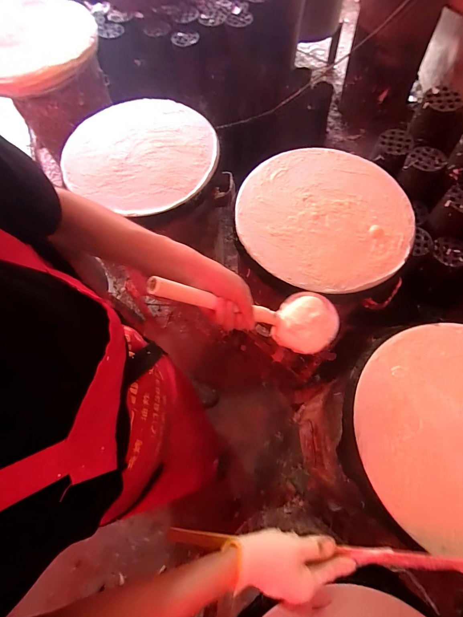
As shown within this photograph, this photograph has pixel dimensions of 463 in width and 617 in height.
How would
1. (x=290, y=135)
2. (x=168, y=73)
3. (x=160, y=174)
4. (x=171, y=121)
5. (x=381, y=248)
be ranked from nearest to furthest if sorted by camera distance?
1. (x=381, y=248)
2. (x=160, y=174)
3. (x=171, y=121)
4. (x=168, y=73)
5. (x=290, y=135)

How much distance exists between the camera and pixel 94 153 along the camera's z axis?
2.461ft

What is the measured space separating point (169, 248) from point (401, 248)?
0.497m

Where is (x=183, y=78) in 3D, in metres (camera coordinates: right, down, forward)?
(-0.190, -0.920, 1.221)

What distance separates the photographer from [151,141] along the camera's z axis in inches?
29.93

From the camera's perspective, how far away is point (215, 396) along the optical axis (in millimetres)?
1302

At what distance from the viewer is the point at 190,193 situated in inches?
27.46

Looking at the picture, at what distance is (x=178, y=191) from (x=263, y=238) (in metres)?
0.235

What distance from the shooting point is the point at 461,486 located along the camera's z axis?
0.467 m

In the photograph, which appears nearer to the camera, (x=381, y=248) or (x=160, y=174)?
(x=381, y=248)

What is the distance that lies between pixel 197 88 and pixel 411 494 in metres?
1.468

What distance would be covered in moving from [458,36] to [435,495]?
2.117 meters

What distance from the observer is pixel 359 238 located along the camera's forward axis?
2.065ft

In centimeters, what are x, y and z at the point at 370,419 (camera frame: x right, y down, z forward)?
(22.9, 18.2, 50.1)

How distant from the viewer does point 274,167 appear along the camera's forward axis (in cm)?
71.5

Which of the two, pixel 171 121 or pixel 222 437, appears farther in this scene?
pixel 222 437

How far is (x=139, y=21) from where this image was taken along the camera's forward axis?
115.0cm

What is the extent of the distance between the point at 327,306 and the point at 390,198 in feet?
1.126

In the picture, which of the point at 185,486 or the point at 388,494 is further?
the point at 185,486

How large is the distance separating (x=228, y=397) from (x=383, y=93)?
5.749ft

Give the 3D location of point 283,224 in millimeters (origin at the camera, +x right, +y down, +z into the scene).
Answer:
(110, -179, 647)

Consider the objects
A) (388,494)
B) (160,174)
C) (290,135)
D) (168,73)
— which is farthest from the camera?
(290,135)

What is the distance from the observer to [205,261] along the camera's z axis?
0.387m
